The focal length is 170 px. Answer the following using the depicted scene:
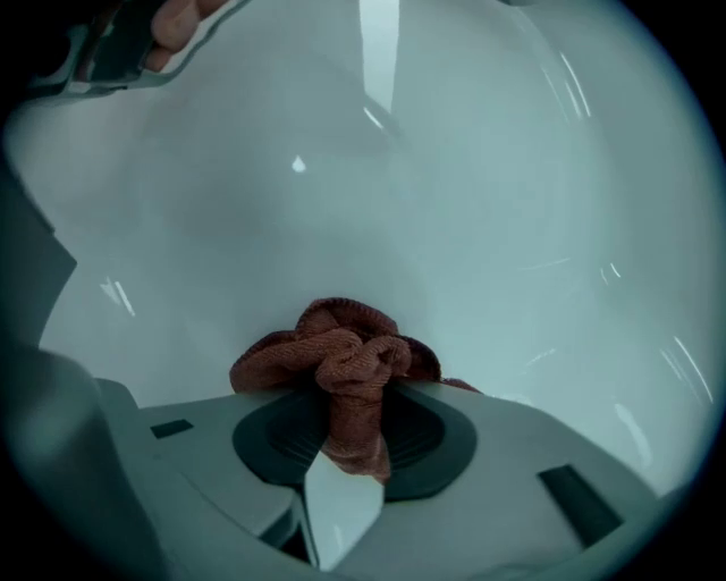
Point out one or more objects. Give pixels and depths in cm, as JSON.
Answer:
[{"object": "reddish-brown terry cloth", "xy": [339, 352], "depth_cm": 8.3}]

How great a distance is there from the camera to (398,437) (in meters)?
0.073

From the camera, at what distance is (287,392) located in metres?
0.070

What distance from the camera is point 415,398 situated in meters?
0.065

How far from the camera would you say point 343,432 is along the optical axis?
0.084 metres

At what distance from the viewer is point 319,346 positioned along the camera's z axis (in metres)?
0.085

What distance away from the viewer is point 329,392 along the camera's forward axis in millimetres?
86

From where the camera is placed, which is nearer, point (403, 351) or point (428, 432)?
point (428, 432)

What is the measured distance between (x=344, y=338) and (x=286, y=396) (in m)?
0.039

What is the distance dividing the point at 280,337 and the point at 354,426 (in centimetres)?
6.8

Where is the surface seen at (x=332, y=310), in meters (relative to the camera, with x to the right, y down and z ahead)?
(-0.017, 0.012, 0.103)

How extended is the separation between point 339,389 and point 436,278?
0.122 m

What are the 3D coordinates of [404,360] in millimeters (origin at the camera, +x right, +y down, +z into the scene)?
(24, 39, 90)

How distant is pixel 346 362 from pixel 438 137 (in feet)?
0.733

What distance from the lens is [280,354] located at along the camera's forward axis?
0.287 ft

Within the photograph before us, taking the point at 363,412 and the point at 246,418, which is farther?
the point at 363,412

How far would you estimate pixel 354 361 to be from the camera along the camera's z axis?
0.257 feet
